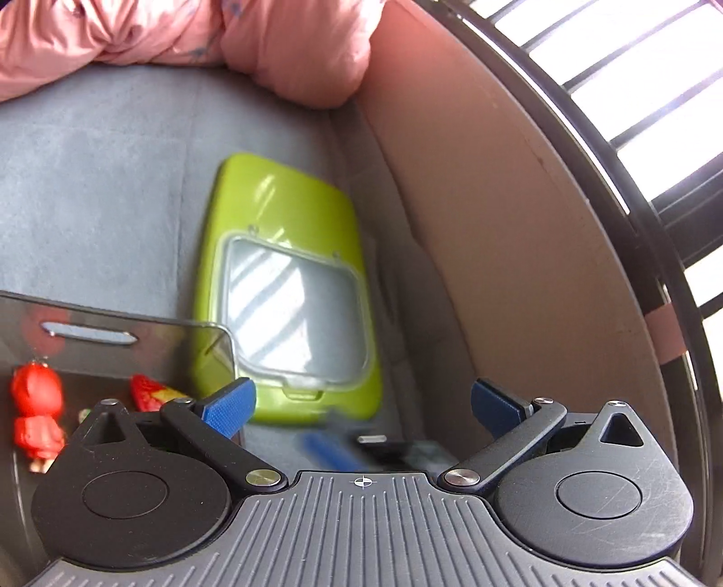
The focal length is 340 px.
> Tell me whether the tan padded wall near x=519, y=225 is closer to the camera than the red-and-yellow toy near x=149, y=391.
No
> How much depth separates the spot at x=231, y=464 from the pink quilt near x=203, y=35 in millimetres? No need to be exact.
351 mm
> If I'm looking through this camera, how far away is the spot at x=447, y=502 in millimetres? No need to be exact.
54 mm
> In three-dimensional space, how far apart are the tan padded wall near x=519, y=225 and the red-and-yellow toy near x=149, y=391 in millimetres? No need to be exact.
461 mm
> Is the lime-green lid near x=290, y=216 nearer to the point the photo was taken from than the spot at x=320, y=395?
No
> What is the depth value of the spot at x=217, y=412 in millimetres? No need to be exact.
99 mm
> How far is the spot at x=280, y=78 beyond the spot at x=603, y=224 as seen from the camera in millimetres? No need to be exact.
181 mm
